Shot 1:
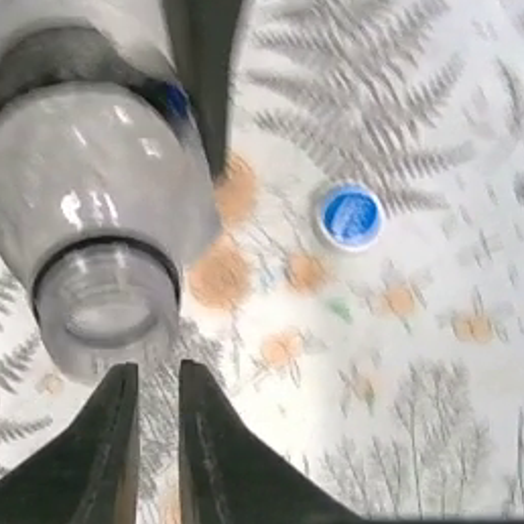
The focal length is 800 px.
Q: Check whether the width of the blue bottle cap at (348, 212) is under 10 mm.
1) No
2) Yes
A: 1)
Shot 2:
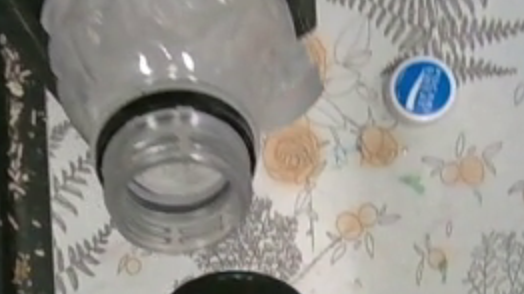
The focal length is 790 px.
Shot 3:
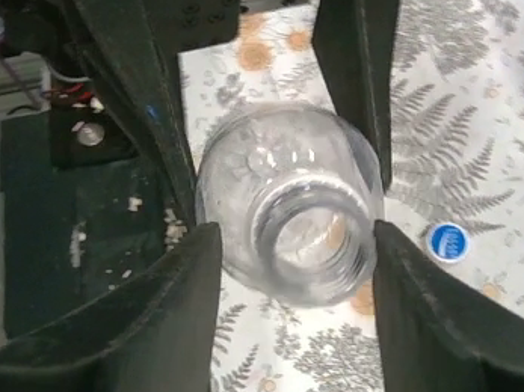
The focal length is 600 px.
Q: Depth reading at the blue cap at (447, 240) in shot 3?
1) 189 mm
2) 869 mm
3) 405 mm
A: 3)
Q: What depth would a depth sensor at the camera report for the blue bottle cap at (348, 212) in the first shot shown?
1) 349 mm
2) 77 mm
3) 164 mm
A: 1)
